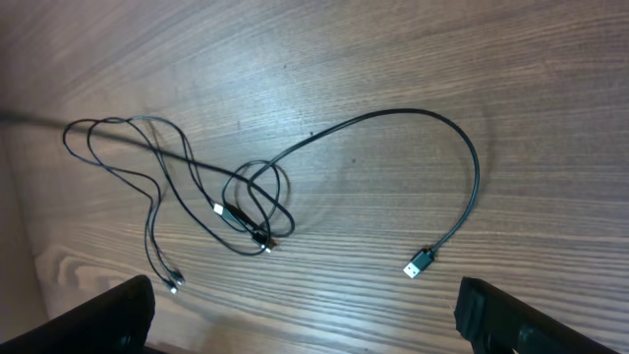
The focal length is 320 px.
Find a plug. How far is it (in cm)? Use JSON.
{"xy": [423, 260], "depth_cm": 29.6}
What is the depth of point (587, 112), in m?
0.225
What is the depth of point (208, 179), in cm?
42.4
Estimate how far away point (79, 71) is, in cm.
53.7
